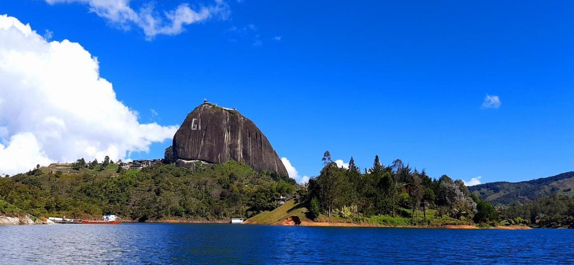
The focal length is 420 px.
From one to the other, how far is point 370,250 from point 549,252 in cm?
2642

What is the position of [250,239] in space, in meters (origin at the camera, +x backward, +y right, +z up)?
(-77.51, -6.86, -20.03)

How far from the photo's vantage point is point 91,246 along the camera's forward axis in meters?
57.8

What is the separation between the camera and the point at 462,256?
52.0 metres

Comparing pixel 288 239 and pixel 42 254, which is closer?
pixel 42 254

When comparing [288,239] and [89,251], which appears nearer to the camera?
[89,251]

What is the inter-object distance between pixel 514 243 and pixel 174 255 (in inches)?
2583

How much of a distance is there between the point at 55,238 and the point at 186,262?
41.5 meters

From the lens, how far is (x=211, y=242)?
226ft

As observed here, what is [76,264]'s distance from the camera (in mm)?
39528

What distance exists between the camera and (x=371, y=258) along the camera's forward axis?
48152 millimetres

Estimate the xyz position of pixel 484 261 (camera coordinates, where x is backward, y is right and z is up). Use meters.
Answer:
(-47.38, 22.40, -14.68)

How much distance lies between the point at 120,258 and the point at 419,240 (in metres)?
56.3

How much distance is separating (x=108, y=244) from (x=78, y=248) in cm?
758

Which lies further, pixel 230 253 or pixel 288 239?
pixel 288 239

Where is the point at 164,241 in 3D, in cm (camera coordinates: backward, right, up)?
(-6927, -2037, -1833)

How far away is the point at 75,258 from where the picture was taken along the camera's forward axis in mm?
43893

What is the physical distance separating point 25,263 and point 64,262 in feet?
10.8

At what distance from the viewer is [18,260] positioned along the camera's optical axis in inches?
1581

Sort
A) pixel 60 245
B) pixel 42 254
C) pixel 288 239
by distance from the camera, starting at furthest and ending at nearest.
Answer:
1. pixel 288 239
2. pixel 60 245
3. pixel 42 254

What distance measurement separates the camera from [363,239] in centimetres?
8012

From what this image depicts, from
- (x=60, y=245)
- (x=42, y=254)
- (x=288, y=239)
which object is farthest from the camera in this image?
(x=288, y=239)

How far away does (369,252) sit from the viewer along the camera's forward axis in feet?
178
